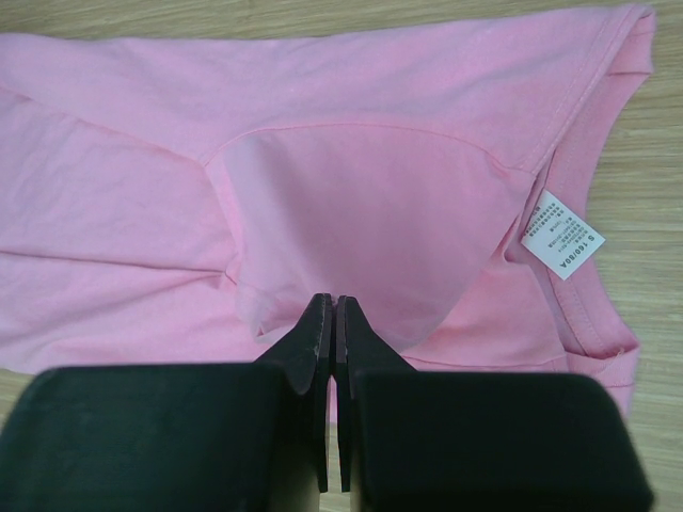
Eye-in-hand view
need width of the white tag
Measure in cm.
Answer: 3.7 cm.
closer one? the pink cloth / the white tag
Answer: The white tag.
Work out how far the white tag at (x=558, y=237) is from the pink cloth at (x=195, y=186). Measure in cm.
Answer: 24.1 cm.
